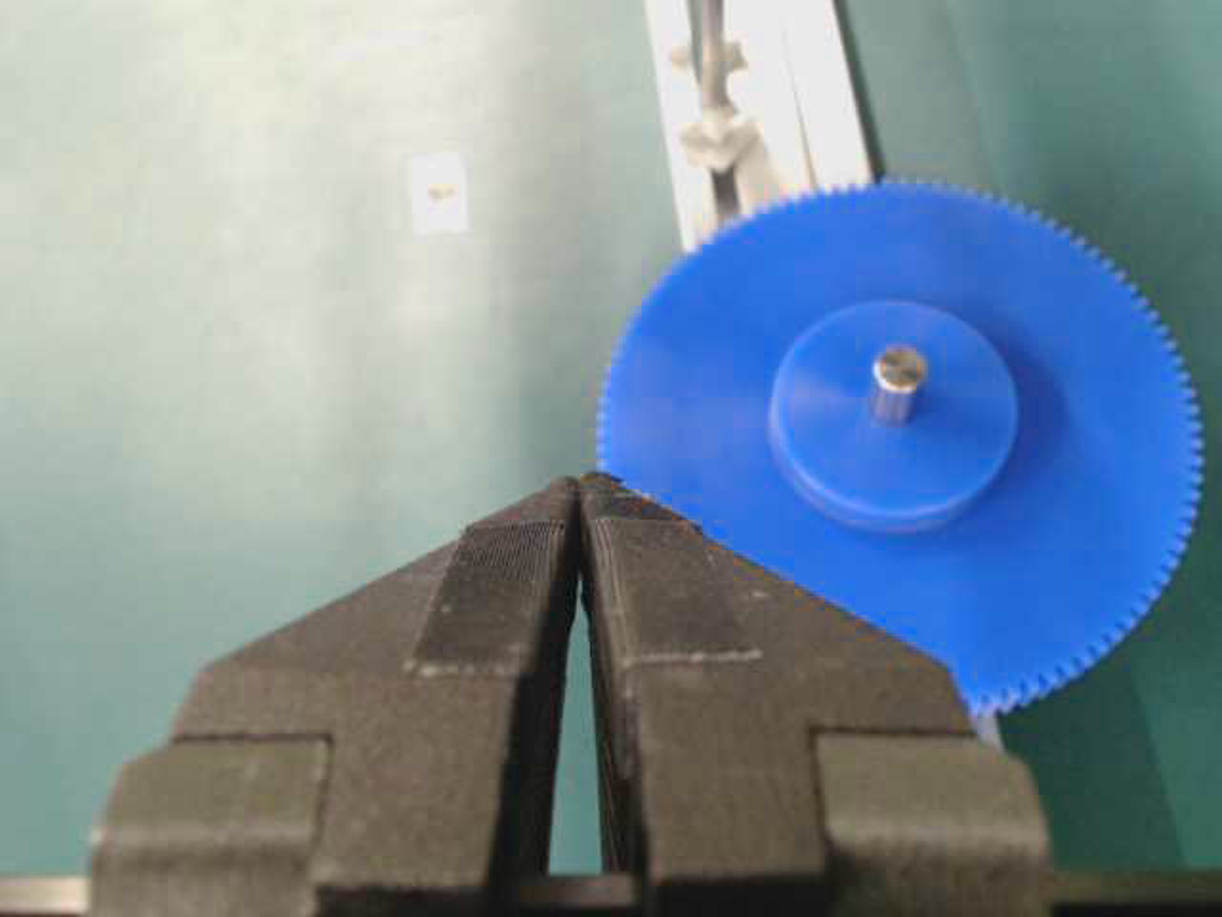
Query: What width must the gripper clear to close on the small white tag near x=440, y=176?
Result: 0.02 metres
